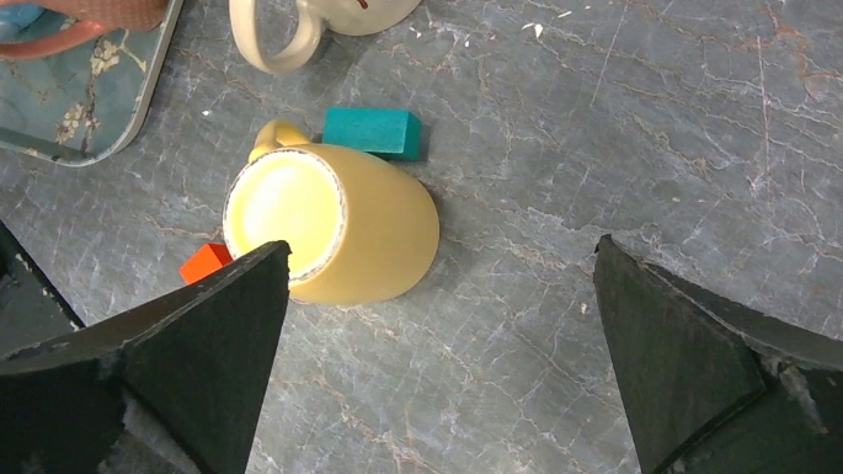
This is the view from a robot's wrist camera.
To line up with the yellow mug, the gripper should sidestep left.
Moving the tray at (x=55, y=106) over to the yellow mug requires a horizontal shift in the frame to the right.
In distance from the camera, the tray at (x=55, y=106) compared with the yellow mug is farther.
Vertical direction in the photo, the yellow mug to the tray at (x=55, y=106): up.
